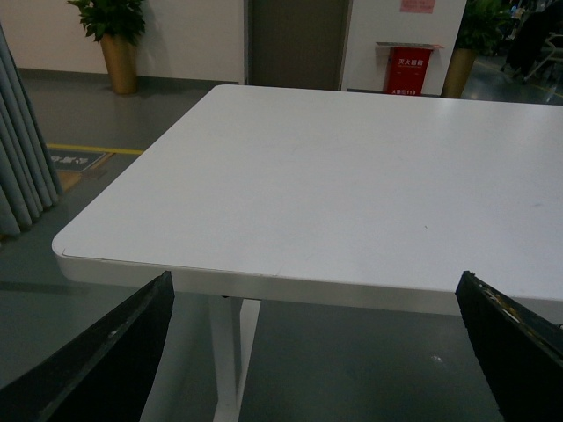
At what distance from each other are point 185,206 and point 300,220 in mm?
114

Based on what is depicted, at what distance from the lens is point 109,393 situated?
71 millimetres

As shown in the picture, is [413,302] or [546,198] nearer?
[413,302]

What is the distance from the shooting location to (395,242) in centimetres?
30.8

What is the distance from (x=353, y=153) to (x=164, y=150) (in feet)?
0.837

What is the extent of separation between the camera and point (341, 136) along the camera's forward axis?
540 millimetres

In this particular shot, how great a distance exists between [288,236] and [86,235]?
6.77 inches

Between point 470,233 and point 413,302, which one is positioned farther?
point 470,233

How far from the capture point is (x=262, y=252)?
28.6 cm

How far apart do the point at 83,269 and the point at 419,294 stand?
10.22 inches

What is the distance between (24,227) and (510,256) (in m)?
1.818

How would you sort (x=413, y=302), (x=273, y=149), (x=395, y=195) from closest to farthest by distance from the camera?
(x=413, y=302)
(x=395, y=195)
(x=273, y=149)

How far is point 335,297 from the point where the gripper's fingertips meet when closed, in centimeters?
17.3

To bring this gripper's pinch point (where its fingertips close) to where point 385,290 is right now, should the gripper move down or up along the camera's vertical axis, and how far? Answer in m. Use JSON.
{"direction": "down", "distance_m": 0.034}

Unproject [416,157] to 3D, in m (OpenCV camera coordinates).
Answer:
(0.185, -0.080, 0.480)

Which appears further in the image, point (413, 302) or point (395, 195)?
point (395, 195)

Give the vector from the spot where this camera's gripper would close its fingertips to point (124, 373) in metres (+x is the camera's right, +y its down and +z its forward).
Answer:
(-0.043, 0.013, -0.026)

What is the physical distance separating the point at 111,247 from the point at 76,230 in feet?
0.145

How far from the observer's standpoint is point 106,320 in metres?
0.078

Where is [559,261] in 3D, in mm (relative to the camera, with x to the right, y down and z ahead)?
(235, 39, 295)

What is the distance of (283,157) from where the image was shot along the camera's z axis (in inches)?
18.15

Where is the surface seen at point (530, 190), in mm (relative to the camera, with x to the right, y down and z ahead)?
(294, -30, 411)

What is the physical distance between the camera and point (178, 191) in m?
0.372

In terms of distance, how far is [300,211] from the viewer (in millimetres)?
346

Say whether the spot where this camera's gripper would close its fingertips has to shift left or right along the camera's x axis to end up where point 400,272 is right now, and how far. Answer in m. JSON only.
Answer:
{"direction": "right", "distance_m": 0.084}

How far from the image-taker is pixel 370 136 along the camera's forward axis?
54.6cm

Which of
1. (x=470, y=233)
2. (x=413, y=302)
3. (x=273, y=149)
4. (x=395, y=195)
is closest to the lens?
(x=413, y=302)
